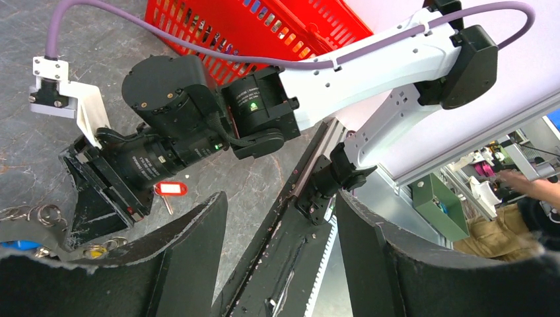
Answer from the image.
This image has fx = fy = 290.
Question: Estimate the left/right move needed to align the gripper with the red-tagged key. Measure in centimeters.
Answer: left 17.4

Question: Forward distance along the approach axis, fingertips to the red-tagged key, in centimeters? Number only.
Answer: 16.0

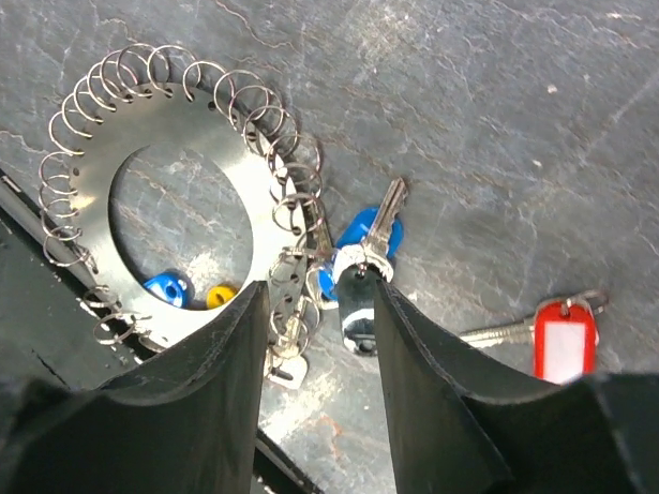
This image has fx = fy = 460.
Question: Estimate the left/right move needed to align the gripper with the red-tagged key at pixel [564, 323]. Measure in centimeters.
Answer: right 9.4

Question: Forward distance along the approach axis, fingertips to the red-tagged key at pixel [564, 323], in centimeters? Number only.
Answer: 0.6

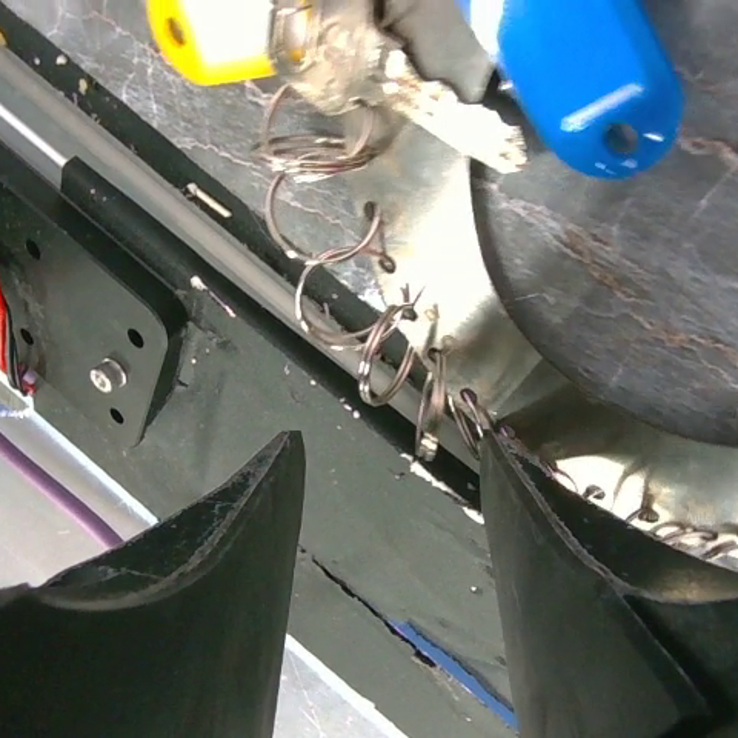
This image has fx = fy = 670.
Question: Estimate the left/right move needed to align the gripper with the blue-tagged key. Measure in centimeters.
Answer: right 2.6

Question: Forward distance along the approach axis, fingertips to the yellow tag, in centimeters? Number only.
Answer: 5.3

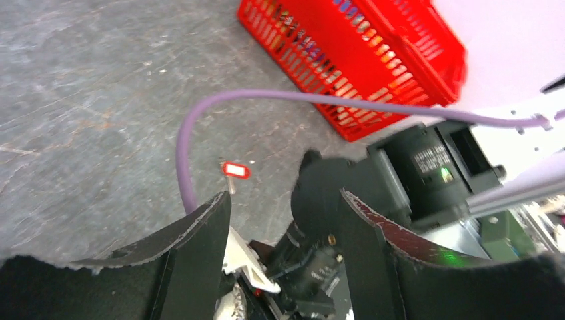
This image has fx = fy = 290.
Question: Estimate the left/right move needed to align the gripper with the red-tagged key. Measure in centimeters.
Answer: left 7.8

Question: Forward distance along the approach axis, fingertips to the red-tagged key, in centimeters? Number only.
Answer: 19.8

